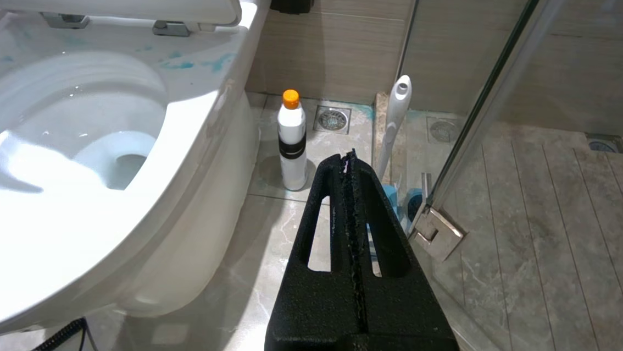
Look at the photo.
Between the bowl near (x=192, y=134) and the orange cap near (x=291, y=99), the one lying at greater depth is the orange cap.
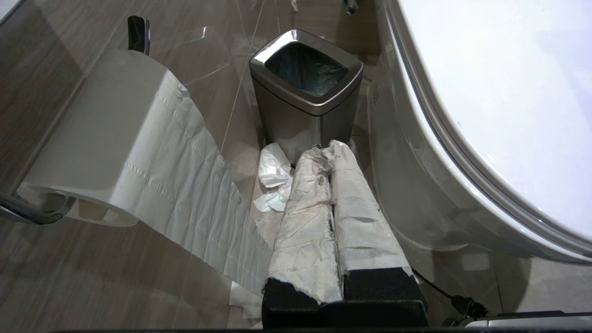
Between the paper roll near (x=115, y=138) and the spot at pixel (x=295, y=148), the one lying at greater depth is the spot at pixel (x=295, y=148).
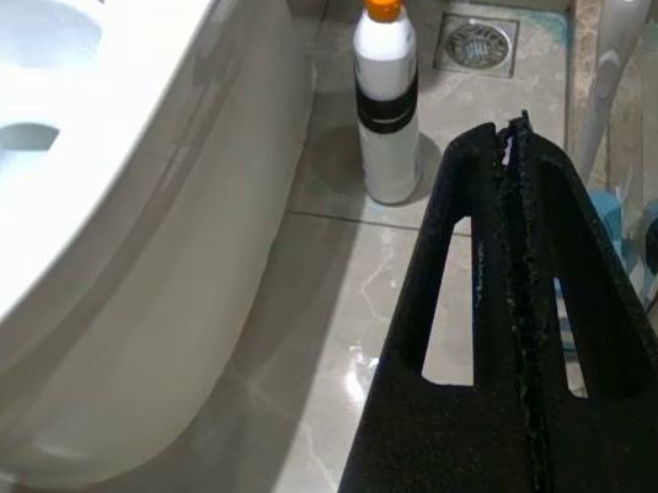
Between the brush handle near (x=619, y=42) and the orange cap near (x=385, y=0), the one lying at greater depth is the orange cap.
